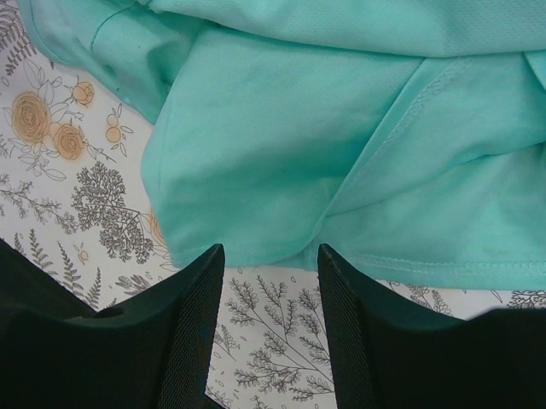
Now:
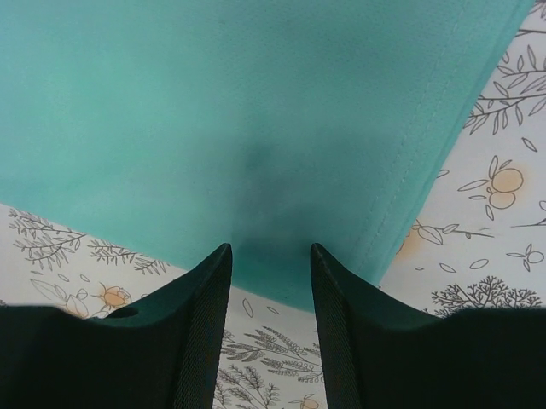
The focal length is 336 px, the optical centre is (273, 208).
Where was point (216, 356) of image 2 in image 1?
on the gripper
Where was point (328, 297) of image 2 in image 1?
on the gripper
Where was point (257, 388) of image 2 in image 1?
hidden
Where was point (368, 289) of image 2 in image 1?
on the gripper
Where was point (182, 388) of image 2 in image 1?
on the gripper
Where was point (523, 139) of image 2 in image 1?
out of view
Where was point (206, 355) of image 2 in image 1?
on the gripper
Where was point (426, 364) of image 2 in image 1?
on the gripper
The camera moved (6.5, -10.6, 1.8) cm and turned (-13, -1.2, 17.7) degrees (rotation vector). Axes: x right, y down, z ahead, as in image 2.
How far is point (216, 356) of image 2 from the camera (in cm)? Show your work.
Match in image 1: it moves with the camera, so can't triangulate
Depth by eye ≈ 10.9 cm
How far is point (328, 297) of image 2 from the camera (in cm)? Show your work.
Match in image 1: it moves with the camera, so can't triangulate
Depth by eye ≈ 9.9 cm
